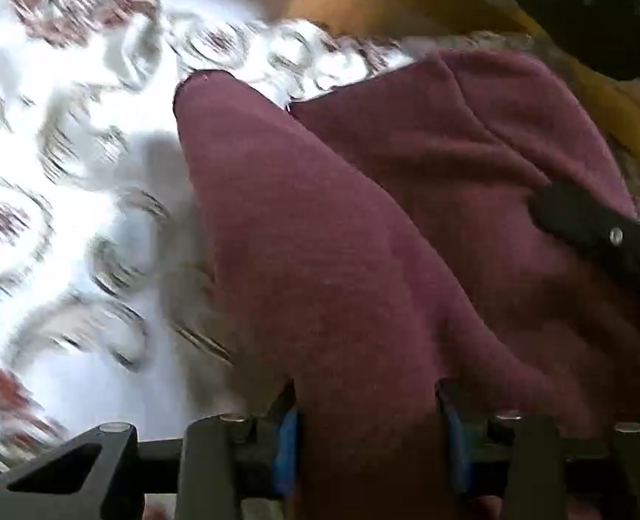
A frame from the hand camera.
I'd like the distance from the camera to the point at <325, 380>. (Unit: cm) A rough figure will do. Its depth is about 15 cm.
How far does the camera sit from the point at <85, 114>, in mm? It's about 329 mm away.
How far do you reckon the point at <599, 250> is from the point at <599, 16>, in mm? It comes to 344 mm.
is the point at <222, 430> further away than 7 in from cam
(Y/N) N
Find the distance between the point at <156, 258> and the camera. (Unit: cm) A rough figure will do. Roughly 29 cm.
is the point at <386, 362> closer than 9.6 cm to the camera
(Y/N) N
